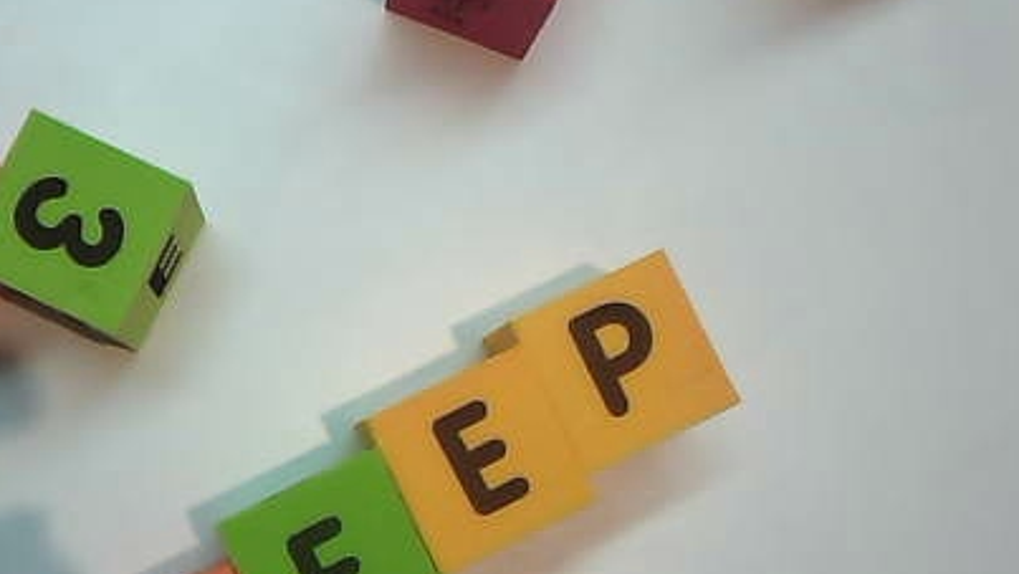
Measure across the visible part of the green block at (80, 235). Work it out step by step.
Real size ≈ 5.0 cm
Endpoints: (42, 310), (123, 152)
Size in the image = √((123 - 42)² + (310 - 152)²) = 178 px
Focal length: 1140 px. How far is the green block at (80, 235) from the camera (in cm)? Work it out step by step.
Depth = focal length · real size / size in the image = 1140 · 5.0 / 178 = 32.0 cm
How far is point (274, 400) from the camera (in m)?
0.373
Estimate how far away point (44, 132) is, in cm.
32.8
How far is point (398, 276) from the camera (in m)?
0.379
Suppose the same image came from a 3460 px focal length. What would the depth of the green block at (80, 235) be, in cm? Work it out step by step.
Depth = focal length · real size / size in the image = 3460 · 5.0 / 178 = 97.2 cm
